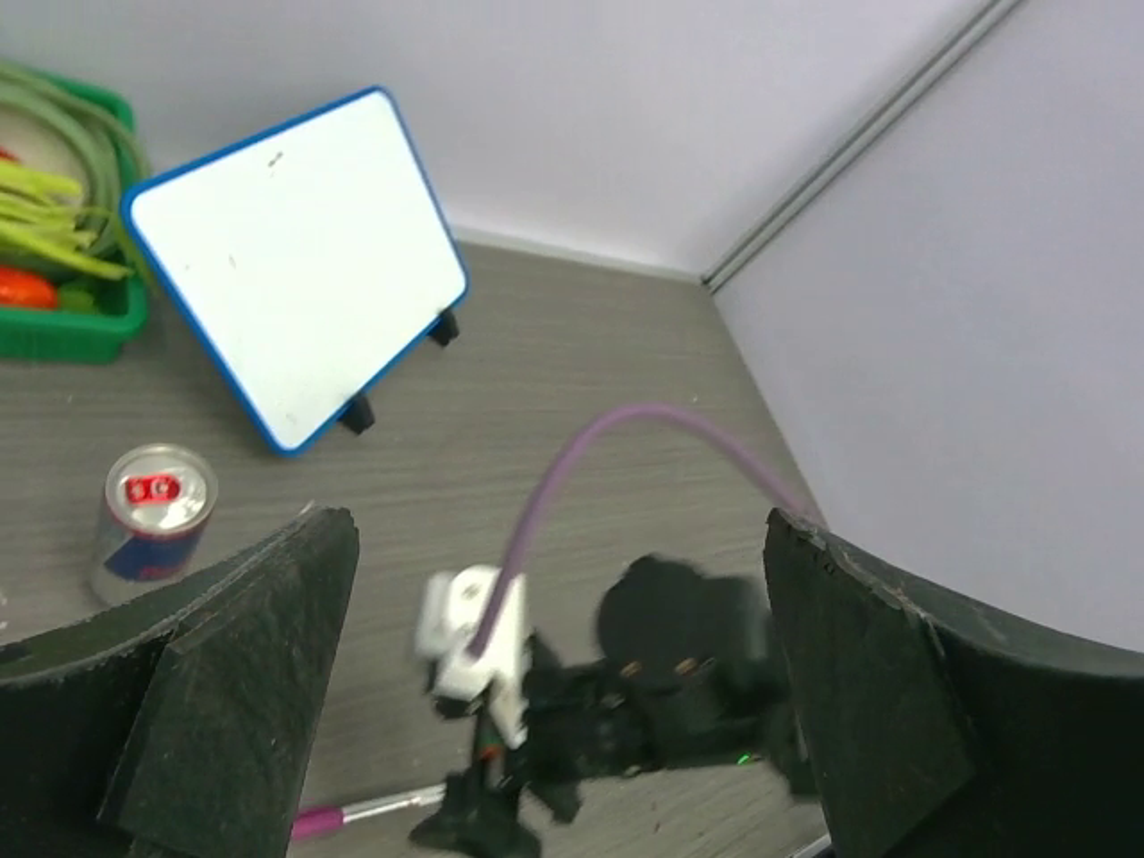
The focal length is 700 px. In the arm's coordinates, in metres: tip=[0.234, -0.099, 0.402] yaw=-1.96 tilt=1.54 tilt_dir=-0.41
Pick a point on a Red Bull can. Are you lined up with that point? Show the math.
Red Bull can: at (161, 490)
Where the gripper would land, going straight down: (215, 810)
Offset right in the image ≈ -0.083 m
Offset up in the image ≈ 0.121 m
Image right, in the arm's axes = (cos(yaw), sin(yaw)) = (cos(-1.96), sin(-1.96)) = (-0.379, -0.925)
Image up, in the arm's axes = (-sin(yaw), cos(yaw)) = (0.925, -0.379)
Move = offset right × image right + offset up × image up = -0.083 × (-0.379, -0.925) + 0.121 × (0.925, -0.379) = (0.143, 0.031) m
New position = tip + move = (0.234, -0.099) + (0.143, 0.031) = (0.377, -0.068) m
Distance to move = √(0.143² + 0.031²) = 0.146 m
Lined up (within 0.02 m)? 0.146 ≥ 0.02, so no
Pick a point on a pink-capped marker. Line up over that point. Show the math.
Pink-capped marker: at (319, 821)
Where the gripper would land, going straight down: (215, 810)
Offset right in the image ≈ 0.060 m
Offset up in the image ≈ -0.001 m
Image right, in the arm's axes = (cos(yaw), sin(yaw)) = (cos(-1.96), sin(-1.96)) = (-0.379, -0.925)
Image up, in the arm's axes = (-sin(yaw), cos(yaw)) = (0.925, -0.379)
Move = offset right × image right + offset up × image up = 0.060 × (-0.379, -0.925) + (-0.001) × (0.925, -0.379) = (-0.024, -0.055) m
New position = tip + move = (0.234, -0.099) + (-0.024, -0.055) = (0.210, -0.154) m
Distance to move = √((-0.024)² + (-0.055)²) = 0.060 m
Lined up to begin with (within 0.02 m)? 0.060 ≥ 0.02, so no
